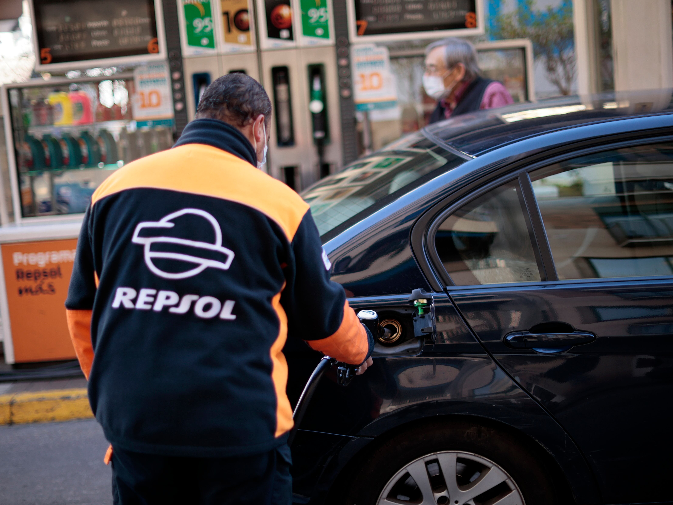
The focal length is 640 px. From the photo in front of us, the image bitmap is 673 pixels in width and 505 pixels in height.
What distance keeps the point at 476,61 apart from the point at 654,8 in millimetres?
2448

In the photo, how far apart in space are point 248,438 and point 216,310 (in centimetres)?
29

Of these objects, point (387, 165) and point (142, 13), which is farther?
point (142, 13)

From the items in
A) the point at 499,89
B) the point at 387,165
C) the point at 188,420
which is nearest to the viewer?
the point at 188,420

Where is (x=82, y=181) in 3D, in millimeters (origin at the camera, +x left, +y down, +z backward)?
(2049, -573, -5166)

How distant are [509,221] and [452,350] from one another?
480 millimetres

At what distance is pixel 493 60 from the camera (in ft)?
17.0

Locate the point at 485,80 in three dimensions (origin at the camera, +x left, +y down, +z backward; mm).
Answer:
(-1011, -1162, -4361)

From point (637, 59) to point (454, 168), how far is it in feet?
15.3

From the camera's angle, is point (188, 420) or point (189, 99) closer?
point (188, 420)

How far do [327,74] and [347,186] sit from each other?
2573 mm

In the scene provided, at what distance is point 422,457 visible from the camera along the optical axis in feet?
6.71

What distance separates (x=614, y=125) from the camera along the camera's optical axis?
2168 mm

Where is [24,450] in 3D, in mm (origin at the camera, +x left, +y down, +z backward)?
(1765, 1121, -3611)

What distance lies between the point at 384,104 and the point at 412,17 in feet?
2.24

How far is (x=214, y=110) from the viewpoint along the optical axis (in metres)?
1.63

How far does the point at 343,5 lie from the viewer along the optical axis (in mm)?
4986

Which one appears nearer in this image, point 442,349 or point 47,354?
point 442,349

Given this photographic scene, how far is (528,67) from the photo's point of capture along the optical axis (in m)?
5.10

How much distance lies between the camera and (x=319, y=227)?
8.02ft

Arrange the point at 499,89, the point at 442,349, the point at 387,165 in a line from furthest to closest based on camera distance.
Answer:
the point at 499,89
the point at 387,165
the point at 442,349

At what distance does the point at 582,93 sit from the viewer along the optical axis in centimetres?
589

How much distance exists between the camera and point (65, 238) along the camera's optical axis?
4461 millimetres
